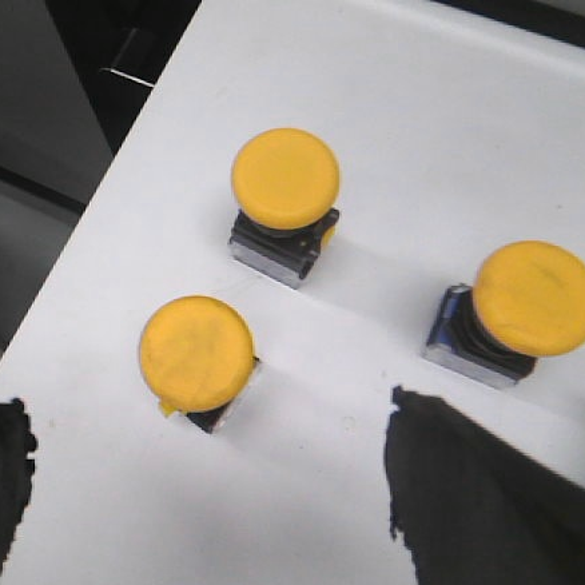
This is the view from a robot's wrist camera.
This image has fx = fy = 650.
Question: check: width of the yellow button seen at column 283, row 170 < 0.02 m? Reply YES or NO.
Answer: NO

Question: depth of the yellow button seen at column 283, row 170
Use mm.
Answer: 229 mm

